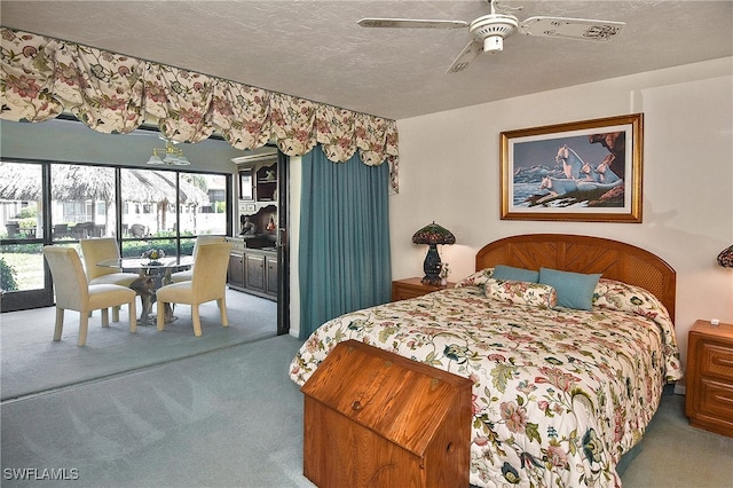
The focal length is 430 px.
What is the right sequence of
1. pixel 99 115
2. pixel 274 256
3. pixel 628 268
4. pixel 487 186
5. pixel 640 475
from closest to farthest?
pixel 640 475 → pixel 99 115 → pixel 628 268 → pixel 487 186 → pixel 274 256

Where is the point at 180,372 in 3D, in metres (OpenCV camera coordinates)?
(-1.56, 1.08, 3.58)

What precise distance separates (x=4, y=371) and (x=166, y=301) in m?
1.49

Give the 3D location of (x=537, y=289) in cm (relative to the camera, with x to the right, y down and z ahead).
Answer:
(129, 34, 322)

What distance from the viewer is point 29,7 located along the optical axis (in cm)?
227

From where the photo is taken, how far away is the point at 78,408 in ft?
9.68

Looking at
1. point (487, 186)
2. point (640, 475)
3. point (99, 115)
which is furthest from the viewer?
point (487, 186)

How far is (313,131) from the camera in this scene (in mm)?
4172

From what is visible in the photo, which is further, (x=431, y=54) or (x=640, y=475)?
(x=431, y=54)

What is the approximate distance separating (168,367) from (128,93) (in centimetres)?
223

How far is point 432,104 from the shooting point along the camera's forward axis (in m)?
4.27

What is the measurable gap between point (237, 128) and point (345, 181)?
139 cm

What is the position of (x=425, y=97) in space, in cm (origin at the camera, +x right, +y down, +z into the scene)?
(55, -136, 400)

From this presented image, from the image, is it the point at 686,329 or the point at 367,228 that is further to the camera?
the point at 367,228

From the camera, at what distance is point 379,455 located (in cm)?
187

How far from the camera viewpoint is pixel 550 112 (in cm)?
379

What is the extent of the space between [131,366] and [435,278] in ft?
9.67

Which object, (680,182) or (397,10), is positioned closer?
(397,10)

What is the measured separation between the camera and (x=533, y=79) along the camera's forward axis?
11.3ft

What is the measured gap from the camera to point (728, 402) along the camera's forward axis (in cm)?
262

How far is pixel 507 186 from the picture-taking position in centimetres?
409

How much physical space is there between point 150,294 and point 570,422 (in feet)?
16.1

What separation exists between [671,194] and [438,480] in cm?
279
